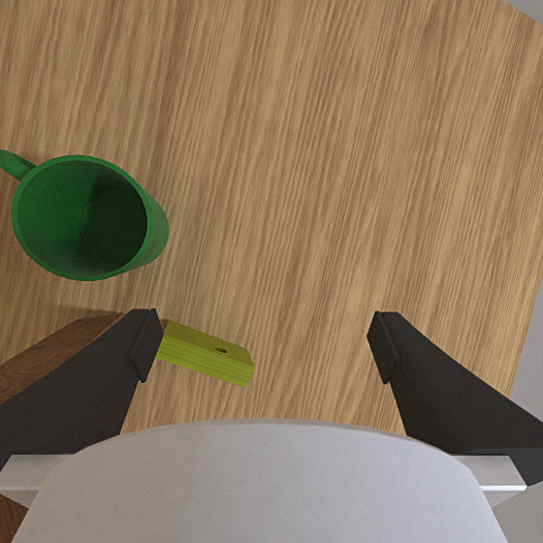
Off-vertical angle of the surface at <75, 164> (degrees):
1
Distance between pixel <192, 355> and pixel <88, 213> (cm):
15.1
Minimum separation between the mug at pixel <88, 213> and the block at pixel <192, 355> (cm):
5.6
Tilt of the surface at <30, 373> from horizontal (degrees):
90
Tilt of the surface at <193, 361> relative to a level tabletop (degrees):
0
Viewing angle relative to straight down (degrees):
15
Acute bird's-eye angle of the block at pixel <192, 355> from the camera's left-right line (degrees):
26
